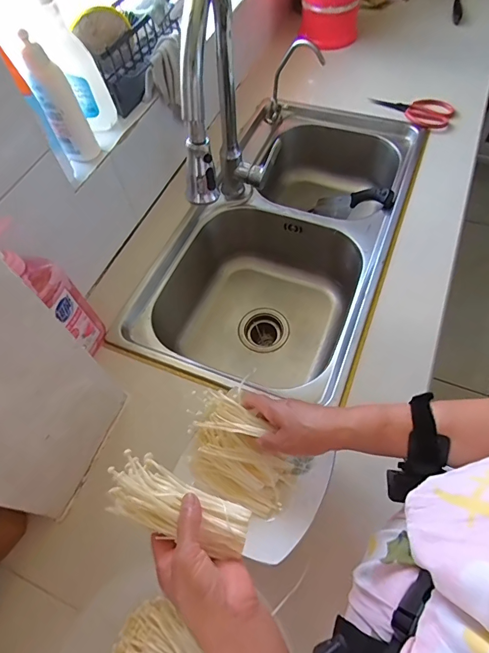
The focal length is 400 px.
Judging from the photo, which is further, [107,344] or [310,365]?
[310,365]

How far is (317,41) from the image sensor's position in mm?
1162

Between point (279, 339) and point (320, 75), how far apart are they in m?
0.858

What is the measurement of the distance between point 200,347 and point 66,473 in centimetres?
38.3

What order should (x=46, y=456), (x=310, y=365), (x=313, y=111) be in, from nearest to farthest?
(x=46, y=456) < (x=310, y=365) < (x=313, y=111)

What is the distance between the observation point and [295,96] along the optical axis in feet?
4.340

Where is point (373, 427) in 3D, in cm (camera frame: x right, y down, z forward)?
(13.0, 10.2, 40.6)

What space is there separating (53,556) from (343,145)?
1.017m

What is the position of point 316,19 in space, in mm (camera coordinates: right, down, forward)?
(197, -841, 1108)

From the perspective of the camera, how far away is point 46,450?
0.481 metres

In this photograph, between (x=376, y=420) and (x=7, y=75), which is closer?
(x=376, y=420)

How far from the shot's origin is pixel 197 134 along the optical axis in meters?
0.510

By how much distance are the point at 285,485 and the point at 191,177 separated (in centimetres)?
43.3

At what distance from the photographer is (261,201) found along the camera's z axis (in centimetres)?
87.8

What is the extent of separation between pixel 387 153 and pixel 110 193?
25.73 inches

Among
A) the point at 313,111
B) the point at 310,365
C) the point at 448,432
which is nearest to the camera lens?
the point at 448,432

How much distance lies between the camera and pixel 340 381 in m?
0.624

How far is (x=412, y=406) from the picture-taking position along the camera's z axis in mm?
419

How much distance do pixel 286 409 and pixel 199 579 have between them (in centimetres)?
18.9

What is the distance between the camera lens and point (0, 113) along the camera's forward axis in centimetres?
51.3

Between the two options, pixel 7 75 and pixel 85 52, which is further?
pixel 85 52

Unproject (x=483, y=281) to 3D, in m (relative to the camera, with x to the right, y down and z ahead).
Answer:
(1.005, -0.190, 1.696)

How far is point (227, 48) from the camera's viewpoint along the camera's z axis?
61.2 centimetres
